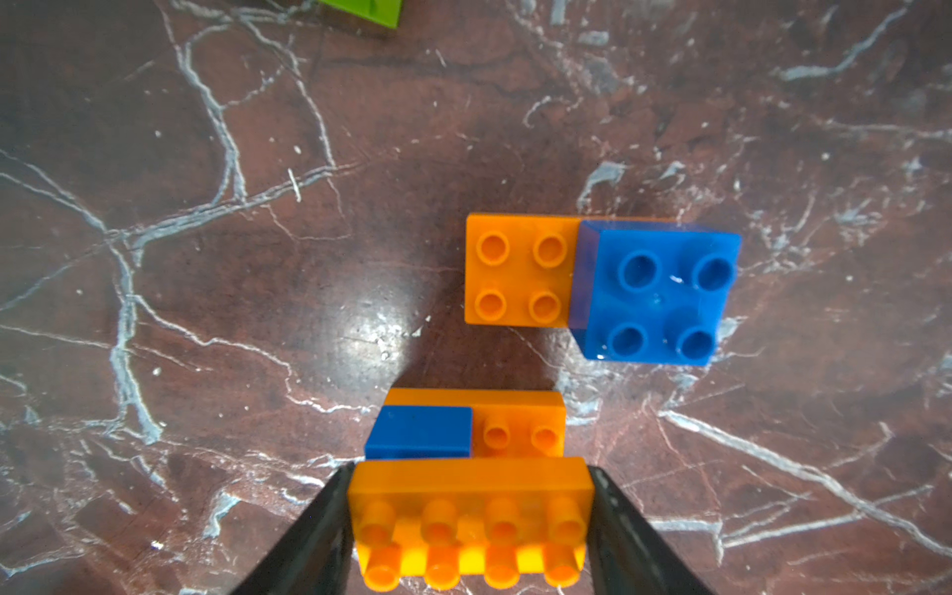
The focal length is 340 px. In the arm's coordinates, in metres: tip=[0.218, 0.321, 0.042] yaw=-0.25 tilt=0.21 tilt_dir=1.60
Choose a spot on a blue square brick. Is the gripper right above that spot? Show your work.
Blue square brick: at (603, 288)
Where the gripper would land: (470, 483)
Offset right in the image ≈ 0.032 m
Offset up in the image ≈ 0.054 m
Image right, in the arm's axes = (cos(yaw), sin(yaw)) = (cos(-0.25), sin(-0.25)) = (0.969, -0.247)
Image up, in the arm's axes = (-sin(yaw), cos(yaw)) = (0.247, 0.969)
Move = offset right × image right + offset up × image up = 0.032 × (0.969, -0.247) + 0.054 × (0.247, 0.969) = (0.044, 0.044) m
New position = tip + move = (0.218, 0.321) + (0.044, 0.044) = (0.262, 0.365) m
Length of the move = √(0.044² + 0.044²) = 0.062 m
Lined up (within 0.02 m)? 0.062 ≥ 0.02, so no
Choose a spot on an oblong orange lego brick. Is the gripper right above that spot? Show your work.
Oblong orange lego brick: at (466, 476)
Where the gripper would land: (470, 483)
Offset right in the image ≈ -0.001 m
Offset up in the image ≈ 0.008 m
Image right, in the arm's axes = (cos(yaw), sin(yaw)) = (cos(-0.25), sin(-0.25)) = (0.969, -0.247)
Image up, in the arm's axes = (-sin(yaw), cos(yaw)) = (0.247, 0.969)
Move = offset right × image right + offset up × image up = -0.001 × (0.969, -0.247) + 0.008 × (0.247, 0.969) = (0.001, 0.008) m
New position = tip + move = (0.218, 0.321) + (0.001, 0.008) = (0.219, 0.329) m
Length of the move = √(0.001² + 0.008²) = 0.008 m
Lined up (within 0.02 m)? 0.008 < 0.02, so yes
